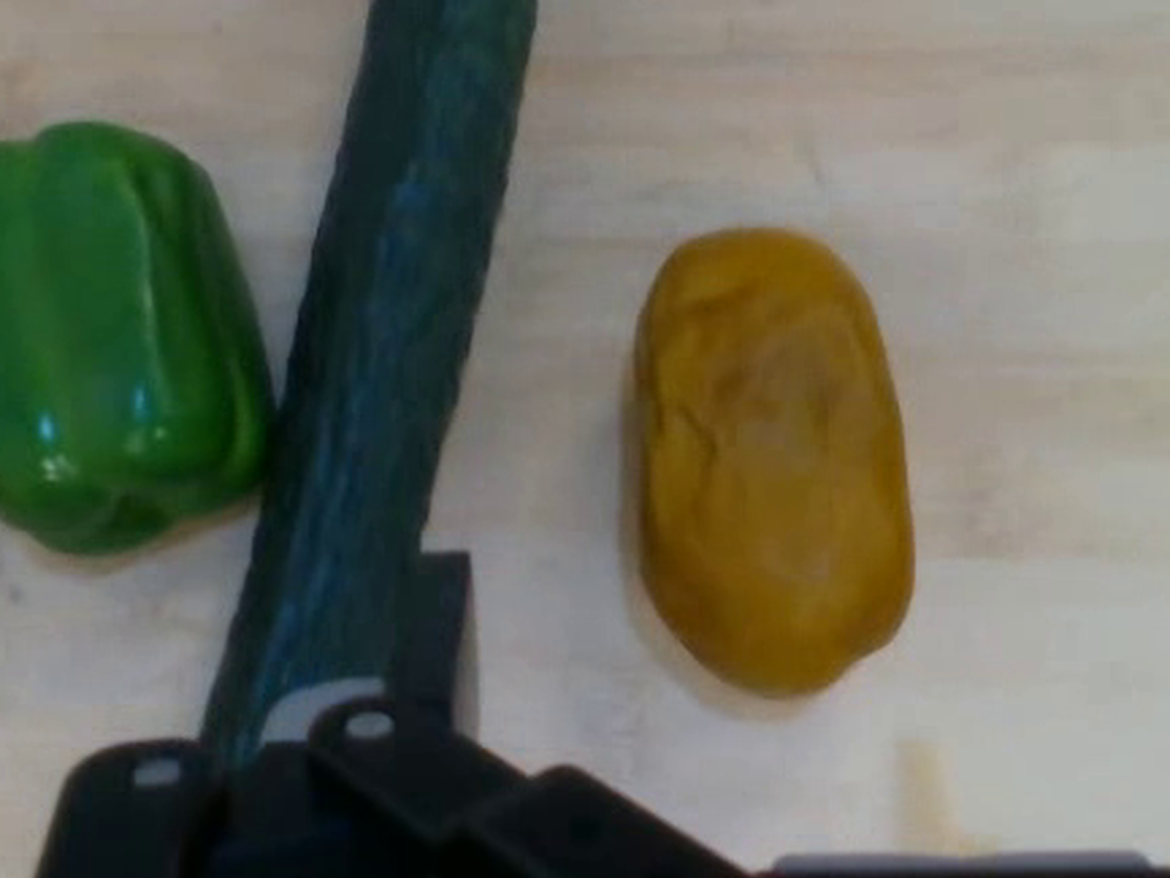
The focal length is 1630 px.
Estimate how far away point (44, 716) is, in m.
0.369
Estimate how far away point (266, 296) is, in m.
0.395
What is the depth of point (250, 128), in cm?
40.9
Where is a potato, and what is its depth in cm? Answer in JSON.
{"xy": [775, 491], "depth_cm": 30.7}
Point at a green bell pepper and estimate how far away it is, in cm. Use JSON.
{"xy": [71, 294], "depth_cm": 33.5}
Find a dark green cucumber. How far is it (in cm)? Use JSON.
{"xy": [426, 144], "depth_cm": 35.9}
